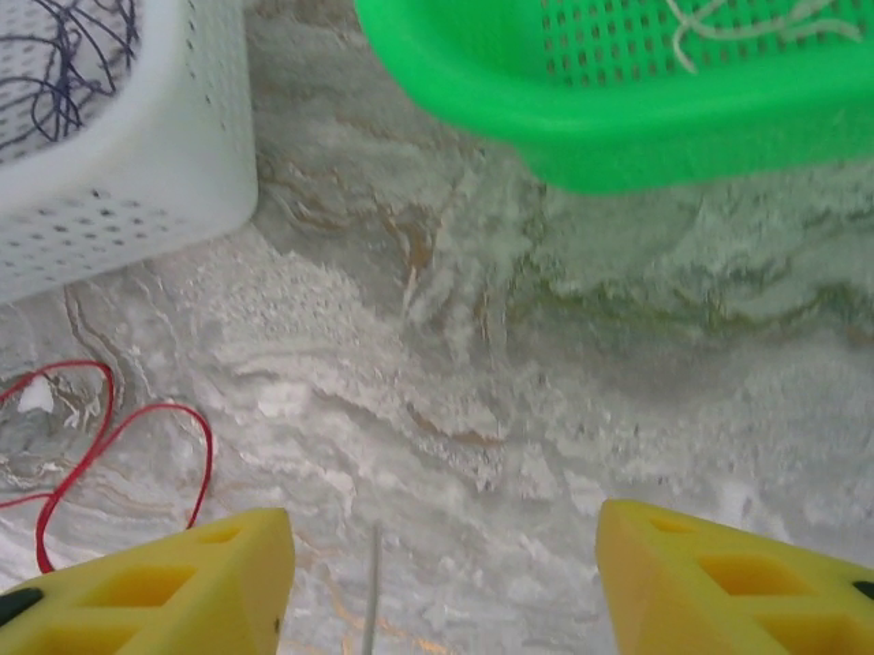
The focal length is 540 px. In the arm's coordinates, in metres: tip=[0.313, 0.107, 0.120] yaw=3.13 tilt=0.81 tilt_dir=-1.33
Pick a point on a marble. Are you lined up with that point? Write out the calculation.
Marble: at (123, 423)
Spot straight below the gripper: (519, 520)
Gap right in the image ≈ -0.167 m
Gap up in the image ≈ 0.042 m
Image right, in the arm's axes = (cos(yaw), sin(yaw)) = (cos(3.13), sin(3.13)) = (-1.000, 0.012)
Image up, in the arm's axes = (-sin(yaw), cos(yaw)) = (-0.012, -1.000)
Move = gap right × image right + gap up × image up = -0.167 × (-1.000, 0.012) + 0.042 × (-0.012, -1.000) = (0.166, -0.044) m
Target = tip + move = (0.313, 0.107) + (0.166, -0.044) = (0.479, 0.063) m
Length of the move = √(0.166² + (-0.044)²) = 0.172 m
Lined up (within 0.02 m)? 0.172 ≥ 0.02, so no
